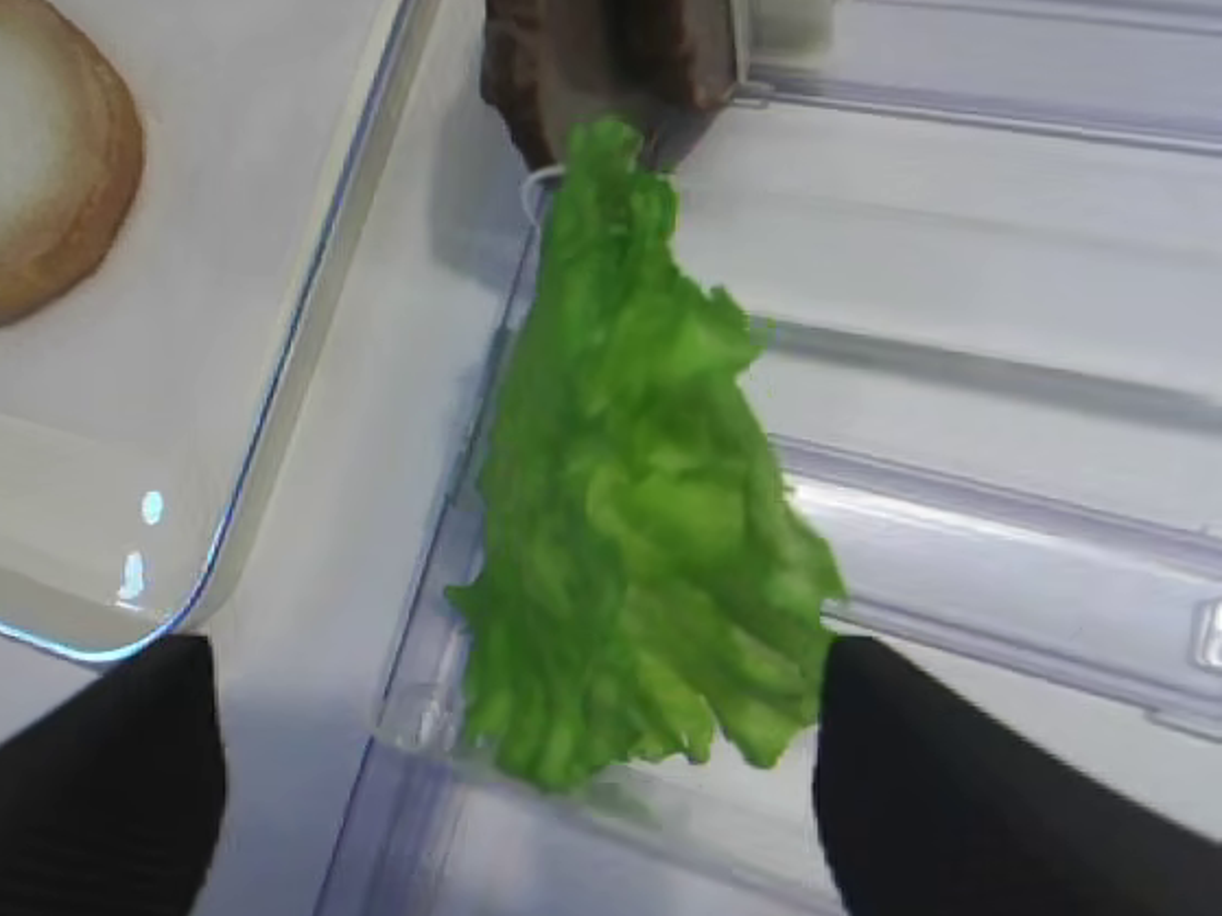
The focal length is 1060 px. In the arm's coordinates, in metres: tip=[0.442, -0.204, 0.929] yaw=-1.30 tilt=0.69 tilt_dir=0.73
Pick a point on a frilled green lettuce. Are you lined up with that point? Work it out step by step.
Frilled green lettuce: pixel (632, 479)
Spot straight below the gripper: (635, 752)
Gap right in the picture ≈ 0.002 m
Gap up in the picture ≈ 0.042 m
Picture right, in the arm's axes = (cos(yaw), sin(yaw)) = (cos(-1.30), sin(-1.30)) = (0.267, -0.964)
Picture up, in the arm's axes = (-sin(yaw), cos(yaw)) = (0.964, 0.267)
Move = gap right * picture right + gap up * picture up = 0.002 * (0.267, -0.964) + 0.042 * (0.964, 0.267) = (0.041, 0.009) m
Target = tip + move = (0.442, -0.204) + (0.041, 0.009) = (0.483, -0.195) m
Distance to move = sqrt(0.041^2 + 0.009^2) = 0.042 m
Lined up (within 0.02 m)? 0.042 >= 0.02, so no
